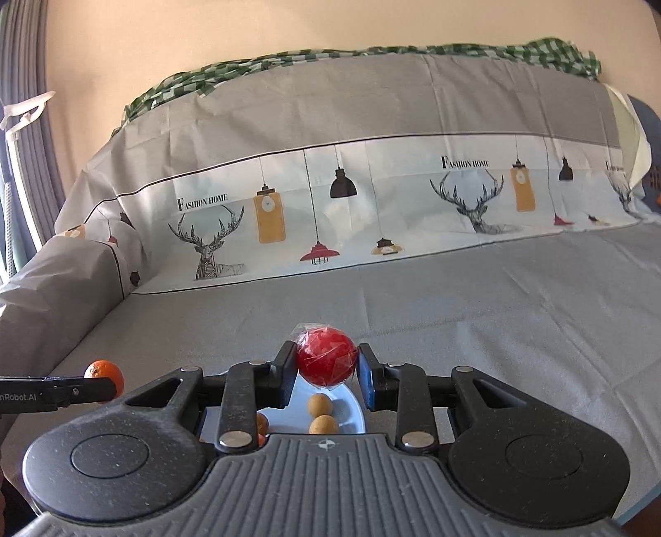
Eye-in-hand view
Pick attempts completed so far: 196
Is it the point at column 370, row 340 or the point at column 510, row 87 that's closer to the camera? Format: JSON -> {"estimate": "point at column 370, row 340"}
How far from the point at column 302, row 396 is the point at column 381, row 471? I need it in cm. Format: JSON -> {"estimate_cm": 28.5}
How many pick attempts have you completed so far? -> I have completed 196 pick attempts so far.
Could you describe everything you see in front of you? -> A black gripper holds a shiny red ball in clear wrapping, with a light blue plate holding small round tan and orange items behind it. Beyond that is a grey fabric cover with a white band printed with deer and hanging lamps, and a green checked cloth lies along the top. Another dark gripper part and an orange round object are at the left, with a curtain by the wall behind.
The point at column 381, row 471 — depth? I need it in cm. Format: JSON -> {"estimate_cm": 4.8}
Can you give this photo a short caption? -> Gripper holding a red wrapped ball
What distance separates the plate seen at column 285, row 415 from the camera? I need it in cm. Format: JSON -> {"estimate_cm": 29.8}
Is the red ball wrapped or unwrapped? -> Wrapped in clear plastic
